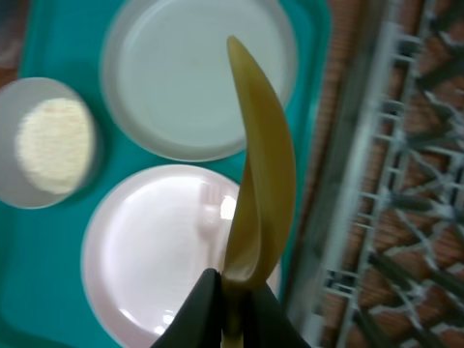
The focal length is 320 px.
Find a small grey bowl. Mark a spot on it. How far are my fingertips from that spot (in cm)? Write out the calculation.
Where the fingertips would meet: at (230, 287), depth ≈ 9.5 cm
Small grey bowl: at (19, 96), depth ≈ 30.0 cm
Forward = object depth - fingertip depth = 30.0 - 9.5 = 20.5 cm
Right of the fingertips ≈ -20.4 cm
Down from the fingertips ≈ -10.8 cm
Distance = √(forward² + right² + down²) = √(20.5² + (-20.4)² + (-10.8)²) = 30.9 cm
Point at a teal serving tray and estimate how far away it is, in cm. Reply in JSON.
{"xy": [33, 309], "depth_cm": 33.0}
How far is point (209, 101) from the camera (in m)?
0.308
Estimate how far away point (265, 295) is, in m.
0.074
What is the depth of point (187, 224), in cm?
30.4
